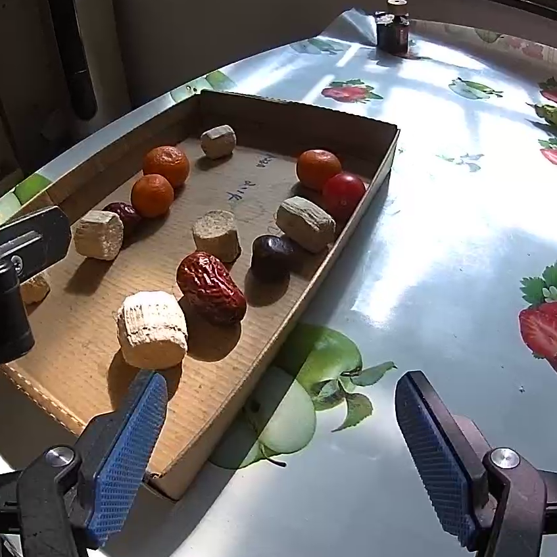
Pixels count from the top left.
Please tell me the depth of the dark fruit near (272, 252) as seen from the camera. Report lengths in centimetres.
22.6 cm

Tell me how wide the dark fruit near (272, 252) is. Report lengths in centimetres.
2.3 cm

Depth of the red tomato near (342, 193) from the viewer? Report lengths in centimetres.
26.0 cm

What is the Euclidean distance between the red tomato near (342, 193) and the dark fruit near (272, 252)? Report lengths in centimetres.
7.0 cm

